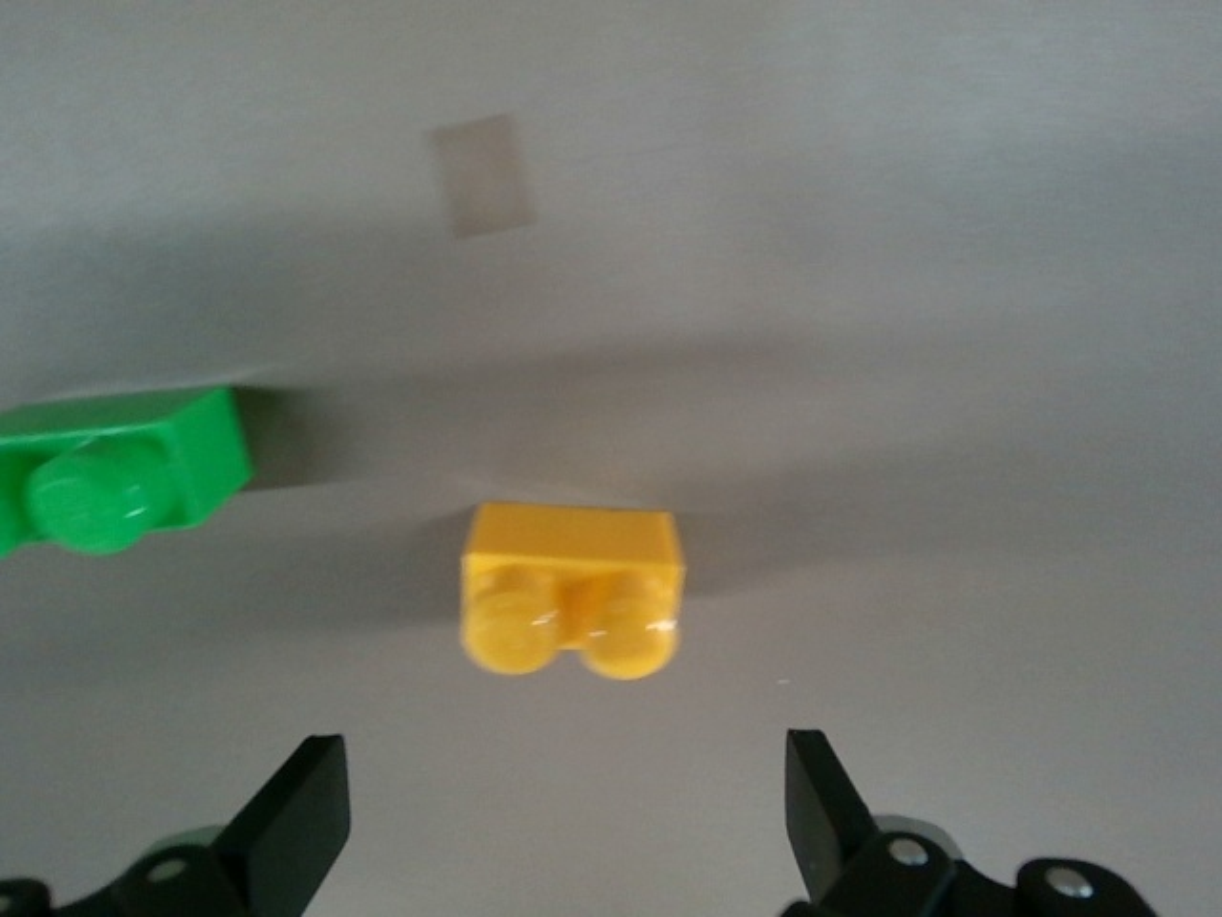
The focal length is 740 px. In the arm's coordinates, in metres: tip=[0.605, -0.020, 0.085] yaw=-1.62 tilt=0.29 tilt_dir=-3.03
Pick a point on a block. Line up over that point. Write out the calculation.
Block: at (571, 587)
Going straight down, the gripper lands at: (571, 621)
Gap right in the picture ~ 0.000 m
Gap up in the picture ~ 0.006 m
Picture right, in the arm's axes = (cos(yaw), sin(yaw)) = (cos(-1.62), sin(-1.62)) = (-0.049, -0.999)
Picture up, in the arm's axes = (-sin(yaw), cos(yaw)) = (0.999, -0.049)
Move = gap right * picture right + gap up * picture up = 0.000 * (-0.049, -0.999) + 0.006 * (0.999, -0.049) = (0.006, 0.000) m
New position = tip + move = (0.605, -0.020) + (0.006, 0.000) = (0.611, -0.020) m
Distance to move = sqrt(0.006**2 + 0.000**2) = 0.006 m
Lined up before the move (within 0.02 m)? 0.006 < 0.02, so yes
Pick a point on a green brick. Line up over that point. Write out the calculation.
Green brick: at (125, 476)
Going straight down, the gripper lands at: (571, 621)
Gap right in the picture ~ -0.109 m
Gap up in the picture ~ 0.052 m
Picture right, in the arm's axes = (cos(yaw), sin(yaw)) = (cos(-1.62), sin(-1.62)) = (-0.049, -0.999)
Picture up, in the arm's axes = (-sin(yaw), cos(yaw)) = (0.999, -0.049)
Move = gap right * picture right + gap up * picture up = -0.109 * (-0.049, -0.999) + 0.052 * (0.999, -0.049) = (0.057, 0.106) m
New position = tip + move = (0.605, -0.020) + (0.057, 0.106) = (0.662, 0.086) m
Distance to move = sqrt(0.057**2 + 0.106**2) = 0.120 m
Lined up before the move (within 0.02 m)? 0.120 >= 0.02, so no
